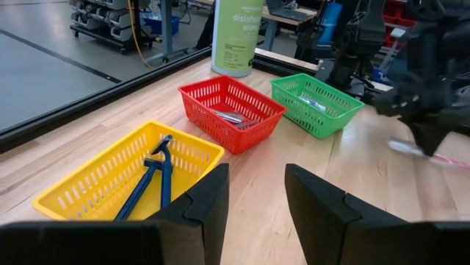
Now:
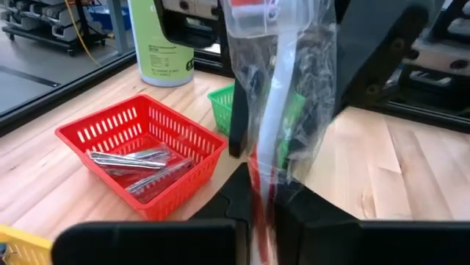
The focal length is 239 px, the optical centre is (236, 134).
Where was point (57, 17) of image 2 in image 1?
[117, 20]
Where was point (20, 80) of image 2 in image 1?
[81, 71]
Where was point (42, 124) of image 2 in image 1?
[151, 90]
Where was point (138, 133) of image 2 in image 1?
[217, 102]
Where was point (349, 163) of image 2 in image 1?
[371, 142]
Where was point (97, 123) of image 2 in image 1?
[198, 89]
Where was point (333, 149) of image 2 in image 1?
[359, 132]
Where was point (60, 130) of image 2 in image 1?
[181, 88]
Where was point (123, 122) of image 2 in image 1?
[211, 92]
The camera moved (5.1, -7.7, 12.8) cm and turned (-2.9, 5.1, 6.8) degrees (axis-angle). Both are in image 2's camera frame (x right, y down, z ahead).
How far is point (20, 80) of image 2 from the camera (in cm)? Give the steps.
Match in image 1: (81, 71)
Lens distortion: small
Without the rotation = (81, 71) rotated by (2.9, -5.1, -6.8) degrees = (39, 75)
Shift in x = 39 − 20 = 19 px
Pixels from centre = 39 − 236 = -197 px
Depth = (focal length × move right − pixels from centre × move ahead) / shift = (239 × 5.1 − (-197) × 12.8) / 19 = (1218.9 − (-2521.6)) / 19 = 3740.5 / 19 = 196.9 cm
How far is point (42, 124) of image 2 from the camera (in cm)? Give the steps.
Match in image 1: (151, 90)
Lens distortion: small
Without the rotation = (151, 90) rotated by (2.9, -5.1, -6.8) degrees = (120, 88)
Shift in x = 120 − 42 = 78 px
Pixels from centre = 120 − 236 = -116 px
Depth = (focal length × move right − pixels from centre × move ahead) / shift = (239 × 5.1 − (-116) × 12.8) / 78 = (1218.9 − (-1484.8)) / 78 = 2703.7 / 78 = 34.7 cm
